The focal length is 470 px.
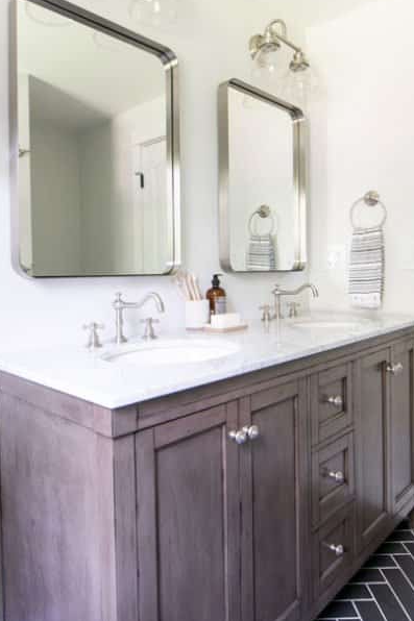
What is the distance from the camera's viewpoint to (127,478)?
882mm

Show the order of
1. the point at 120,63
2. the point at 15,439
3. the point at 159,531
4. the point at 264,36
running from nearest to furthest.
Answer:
1. the point at 159,531
2. the point at 15,439
3. the point at 120,63
4. the point at 264,36

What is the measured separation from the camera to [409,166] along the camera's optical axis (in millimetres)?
2041

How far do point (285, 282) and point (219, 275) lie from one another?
1.56 ft

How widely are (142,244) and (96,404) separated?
84cm

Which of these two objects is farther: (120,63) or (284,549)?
(120,63)

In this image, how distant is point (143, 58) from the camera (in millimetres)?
1574

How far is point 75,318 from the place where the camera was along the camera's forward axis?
143 cm

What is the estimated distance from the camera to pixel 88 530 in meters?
0.93

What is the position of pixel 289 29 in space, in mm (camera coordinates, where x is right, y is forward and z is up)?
(401, 2193, 1377)

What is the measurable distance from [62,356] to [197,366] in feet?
1.26

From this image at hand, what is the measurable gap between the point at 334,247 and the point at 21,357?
5.40ft

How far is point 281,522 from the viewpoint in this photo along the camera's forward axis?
1.27 metres

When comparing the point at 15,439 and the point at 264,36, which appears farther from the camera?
the point at 264,36

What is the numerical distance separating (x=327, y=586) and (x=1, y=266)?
1.36 meters

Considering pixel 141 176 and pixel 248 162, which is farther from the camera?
pixel 248 162

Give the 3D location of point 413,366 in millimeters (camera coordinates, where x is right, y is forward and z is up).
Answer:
(885, 1999, -233)

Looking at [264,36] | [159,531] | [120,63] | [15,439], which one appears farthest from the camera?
[264,36]

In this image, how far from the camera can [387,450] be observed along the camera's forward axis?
1789 mm

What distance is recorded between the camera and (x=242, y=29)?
1962 mm

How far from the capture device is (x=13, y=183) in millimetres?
1261

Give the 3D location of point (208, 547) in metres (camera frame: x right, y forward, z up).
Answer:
(0.00, 1.06, -0.52)

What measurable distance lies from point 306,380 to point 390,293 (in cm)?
104
